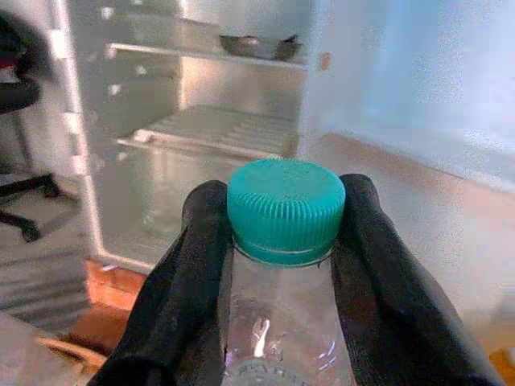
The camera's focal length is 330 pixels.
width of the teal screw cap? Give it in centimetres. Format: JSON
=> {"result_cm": 2.7}
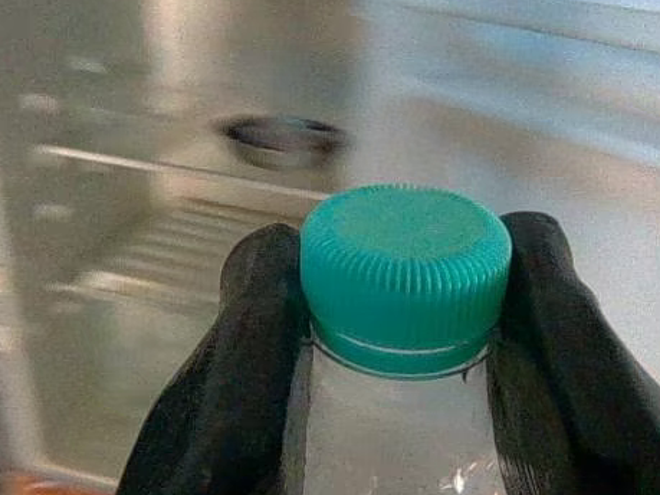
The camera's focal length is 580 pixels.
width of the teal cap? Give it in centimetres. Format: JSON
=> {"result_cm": 2.7}
